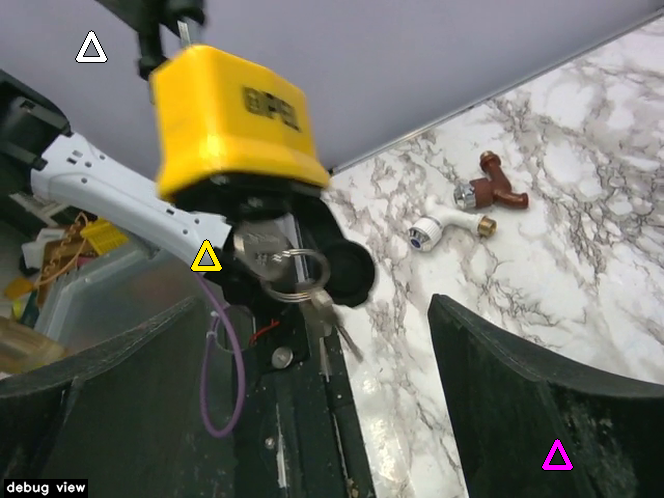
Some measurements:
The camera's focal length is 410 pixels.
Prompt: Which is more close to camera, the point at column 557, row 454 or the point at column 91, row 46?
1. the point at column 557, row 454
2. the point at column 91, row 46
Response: 1

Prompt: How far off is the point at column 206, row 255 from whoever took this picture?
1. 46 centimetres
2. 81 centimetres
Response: 1

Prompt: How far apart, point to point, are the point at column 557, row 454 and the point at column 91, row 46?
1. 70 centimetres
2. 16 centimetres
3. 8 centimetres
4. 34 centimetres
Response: 1

